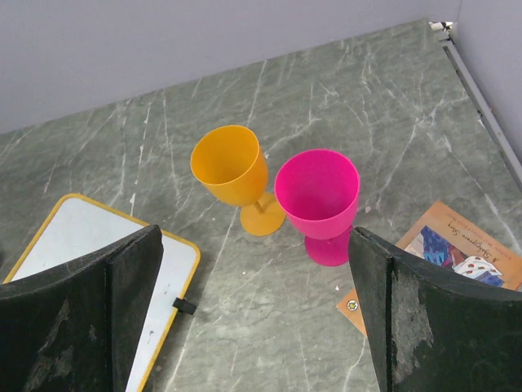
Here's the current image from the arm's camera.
[request] If this photo were mirrored horizontally, which would appear on the right, the orange plastic goblet at 227,159 or the pink plastic goblet at 318,184? Answer in JSON.
[reply] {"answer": "the orange plastic goblet"}
[request] If this camera image were flipped horizontally twice, which side of the orange plastic goblet at 227,159 would the colourful printed booklet be on: right or left? Answer in JSON.
[reply] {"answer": "right"}
[request] Rotating the image by a full turn, which half holds the colourful printed booklet, right or left? Answer in JSON.
[reply] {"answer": "right"}
[request] If pixel rows were numbered from the bottom of the photo upward, which of the colourful printed booklet or the orange plastic goblet at 227,159 would sit on a higher-numbered row? Answer in JSON.
[reply] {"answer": "the orange plastic goblet"}
[request] Which side of the pink plastic goblet at 318,184 do I put my fingers on to slide it farther from the gripper, right or left, in the camera view? Answer in JSON.
[reply] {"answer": "left"}
